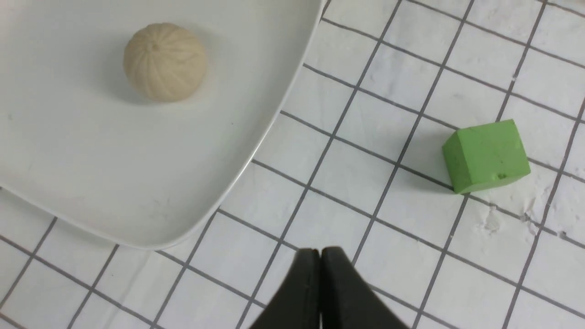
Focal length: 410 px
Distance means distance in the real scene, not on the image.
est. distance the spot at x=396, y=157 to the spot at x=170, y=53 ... 16 centimeters
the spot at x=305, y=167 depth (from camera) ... 28 centimeters
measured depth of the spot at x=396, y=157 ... 28 centimeters
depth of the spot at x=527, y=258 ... 26 centimeters
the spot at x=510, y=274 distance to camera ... 25 centimeters
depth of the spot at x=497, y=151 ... 24 centimeters
